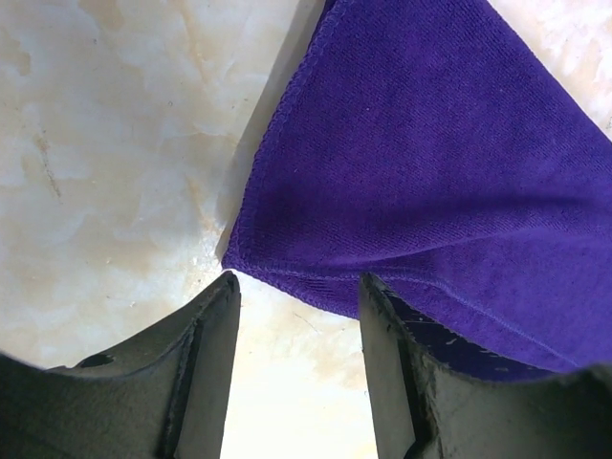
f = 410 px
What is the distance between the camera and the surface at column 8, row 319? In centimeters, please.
Roughly 14 centimeters.

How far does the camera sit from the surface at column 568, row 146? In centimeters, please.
Roughly 22 centimeters.

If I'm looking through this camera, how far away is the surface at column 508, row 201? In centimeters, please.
Roughly 22 centimeters.

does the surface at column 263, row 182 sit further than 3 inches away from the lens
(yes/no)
Yes.

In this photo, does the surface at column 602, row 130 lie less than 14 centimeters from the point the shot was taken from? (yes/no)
No.

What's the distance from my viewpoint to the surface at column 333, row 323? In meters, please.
Roughly 0.22 meters.

